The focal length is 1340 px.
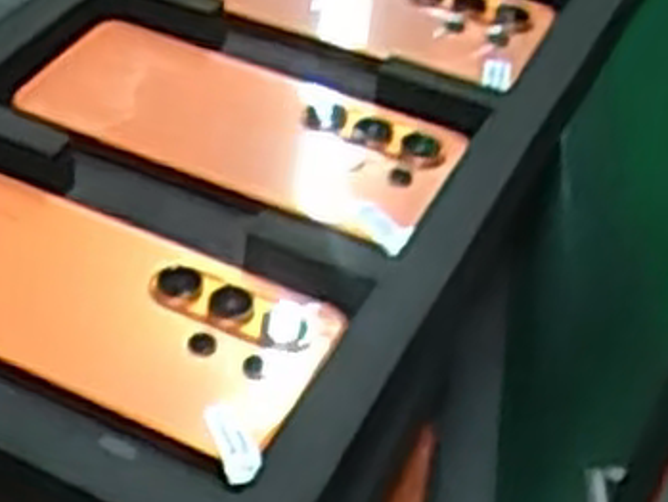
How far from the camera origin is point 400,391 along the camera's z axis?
16.86 inches

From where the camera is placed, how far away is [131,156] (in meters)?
0.511

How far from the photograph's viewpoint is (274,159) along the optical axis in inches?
20.05

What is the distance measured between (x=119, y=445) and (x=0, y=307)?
80mm

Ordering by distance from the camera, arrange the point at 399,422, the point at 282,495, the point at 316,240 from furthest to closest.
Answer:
the point at 316,240 > the point at 399,422 > the point at 282,495

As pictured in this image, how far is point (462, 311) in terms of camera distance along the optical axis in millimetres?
492

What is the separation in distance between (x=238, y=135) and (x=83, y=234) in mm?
82

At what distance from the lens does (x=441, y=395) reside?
50.0 cm

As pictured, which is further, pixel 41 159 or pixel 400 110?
pixel 400 110

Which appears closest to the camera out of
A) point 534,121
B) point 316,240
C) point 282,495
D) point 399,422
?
point 282,495

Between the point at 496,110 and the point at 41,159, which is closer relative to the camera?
the point at 41,159

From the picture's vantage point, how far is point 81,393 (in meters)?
0.416

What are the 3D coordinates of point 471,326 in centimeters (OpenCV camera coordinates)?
(5.1, 2.8, 50.5)

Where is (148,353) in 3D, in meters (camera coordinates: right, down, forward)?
(-0.060, 0.033, 0.429)

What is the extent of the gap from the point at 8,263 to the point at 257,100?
13.5cm

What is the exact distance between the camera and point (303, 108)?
0.541 m

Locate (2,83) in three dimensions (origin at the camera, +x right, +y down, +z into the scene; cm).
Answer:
(-13.4, -6.8, 53.6)

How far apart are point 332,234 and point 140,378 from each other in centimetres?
9.2

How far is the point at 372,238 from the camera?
0.482 metres

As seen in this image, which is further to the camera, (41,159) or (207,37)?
(207,37)

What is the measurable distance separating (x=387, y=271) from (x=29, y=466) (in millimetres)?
143

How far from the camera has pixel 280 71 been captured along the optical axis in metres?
0.557
